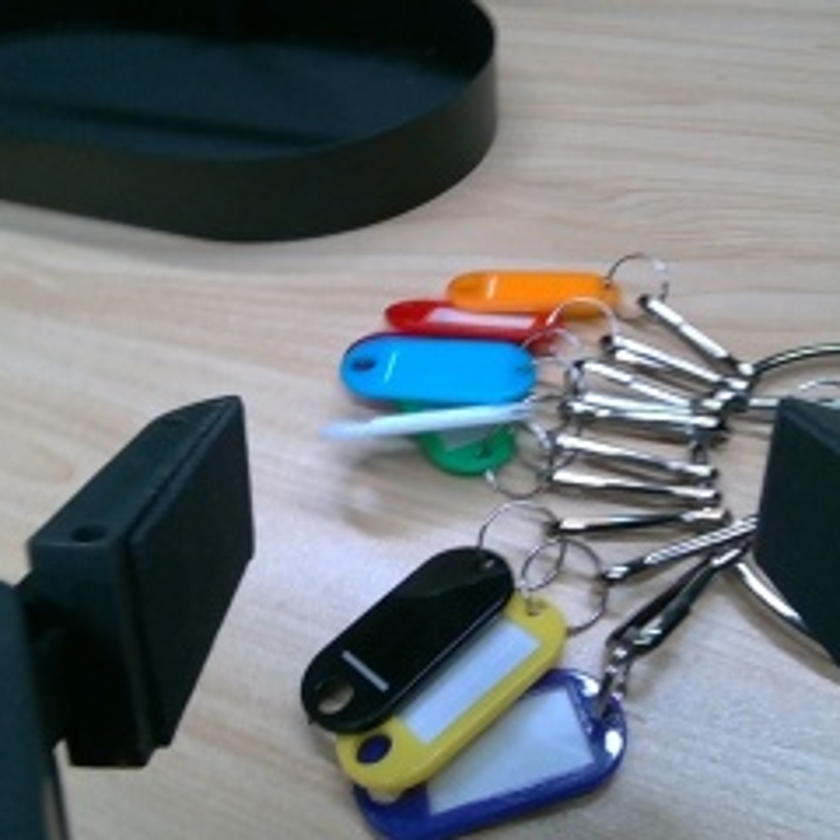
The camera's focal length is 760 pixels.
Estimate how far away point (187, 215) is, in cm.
23.9
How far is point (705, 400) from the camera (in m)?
0.176
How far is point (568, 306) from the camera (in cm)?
20.2
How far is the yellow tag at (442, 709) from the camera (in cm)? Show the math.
Physical size ≈ 4.5 cm
Endpoints: (359, 778), (557, 617)
Apparent size = √((557 - 359)² + (778 - 617)²) = 255 px
Distance = focal length × physical size / apparent size = 760 × 4.5 / 255 = 13.4 cm
